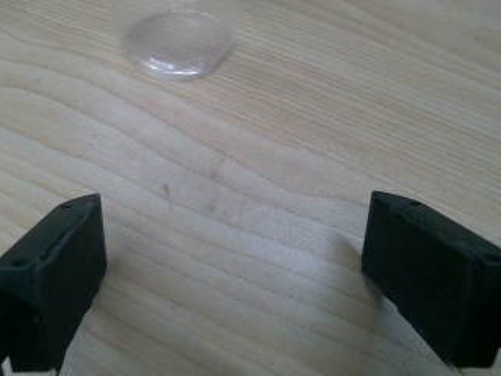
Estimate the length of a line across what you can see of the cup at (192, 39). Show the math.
True size ≈ 4.9 cm
Edge pixels: (121, 39), (232, 39)
Size in the image = 232 - 121 = 111 px
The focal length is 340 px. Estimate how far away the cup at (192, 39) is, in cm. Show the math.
Depth = focal length * true size / size in the image = 340 * 4.9 / 111 = 15.0 cm
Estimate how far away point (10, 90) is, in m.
0.136
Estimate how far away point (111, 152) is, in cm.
12.1
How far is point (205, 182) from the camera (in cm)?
11.5
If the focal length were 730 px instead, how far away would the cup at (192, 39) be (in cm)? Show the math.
Depth = focal length * true size / size in the image = 730 * 4.9 / 111 = 32.2 cm
